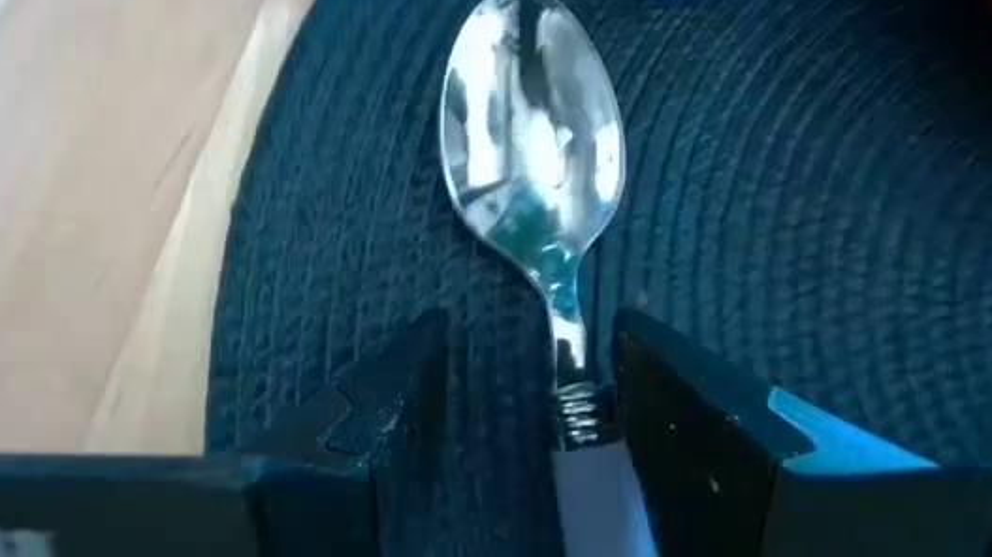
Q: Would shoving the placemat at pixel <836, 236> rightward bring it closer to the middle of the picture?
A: no
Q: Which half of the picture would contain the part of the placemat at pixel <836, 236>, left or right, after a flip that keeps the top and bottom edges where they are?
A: left
